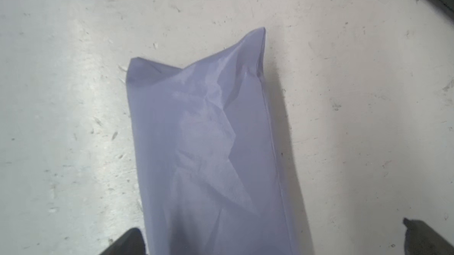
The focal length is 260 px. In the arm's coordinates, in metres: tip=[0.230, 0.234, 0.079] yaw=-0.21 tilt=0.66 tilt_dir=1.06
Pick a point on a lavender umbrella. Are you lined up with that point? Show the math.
Lavender umbrella: pixel (209, 163)
Spot straight below the gripper: (241, 217)
Gap right in the image ~ -0.016 m
Gap up in the image ~ 0.022 m
Image right, in the arm's axes = (cos(yaw), sin(yaw)) = (cos(-0.21), sin(-0.21)) = (0.978, -0.208)
Image up, in the arm's axes = (-sin(yaw), cos(yaw)) = (0.208, 0.978)
Move = gap right * image right + gap up * image up = -0.016 * (0.978, -0.208) + 0.022 * (0.208, 0.978) = (-0.011, 0.025) m
New position = tip + move = (0.230, 0.234) + (-0.011, 0.025) = (0.219, 0.259) m
Length of the move = sqrt((-0.011)**2 + 0.025**2) = 0.027 m
Lined up (within 0.02 m)? 0.027 >= 0.02, so no
